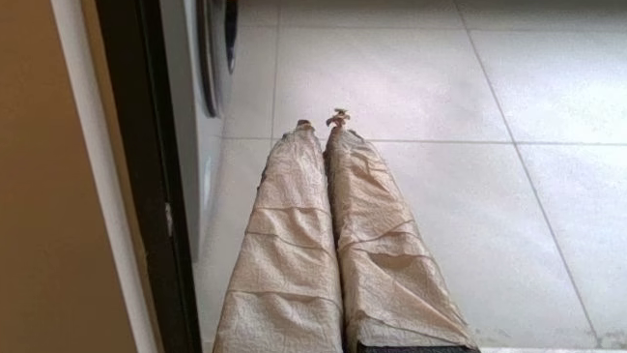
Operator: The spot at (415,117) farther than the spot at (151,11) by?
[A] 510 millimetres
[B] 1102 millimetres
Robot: B
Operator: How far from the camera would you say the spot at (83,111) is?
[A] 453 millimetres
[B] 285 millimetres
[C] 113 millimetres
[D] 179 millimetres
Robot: A
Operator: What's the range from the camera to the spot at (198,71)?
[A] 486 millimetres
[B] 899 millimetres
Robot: B
